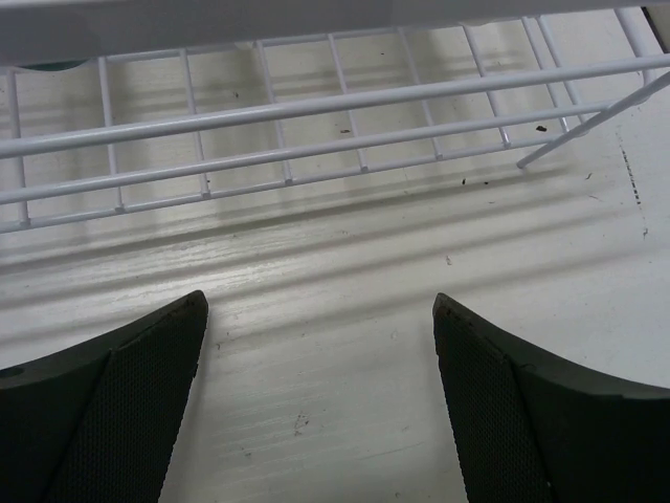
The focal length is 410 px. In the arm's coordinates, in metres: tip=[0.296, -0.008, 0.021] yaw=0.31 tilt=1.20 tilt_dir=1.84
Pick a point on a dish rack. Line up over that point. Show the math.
Dish rack: pixel (277, 112)
Going straight down, the gripper lands at: (315, 309)
Error right in the image ~ -0.016 m
Error up in the image ~ 0.033 m
Image right, in the arm's axes = (cos(yaw), sin(yaw)) = (cos(0.31), sin(0.31)) = (0.952, 0.305)
Image up, in the arm's axes = (-sin(yaw), cos(yaw)) = (-0.305, 0.952)
Move = error right * image right + error up * image up = -0.016 * (0.952, 0.305) + 0.033 * (-0.305, 0.952) = (-0.025, 0.027) m
Goal = tip + move = (0.296, -0.008) + (-0.025, 0.027) = (0.271, 0.019) m
Length of the move = sqrt((-0.025)**2 + 0.027**2) = 0.037 m
Already lined up (within 0.02 m)? 0.037 >= 0.02, so no
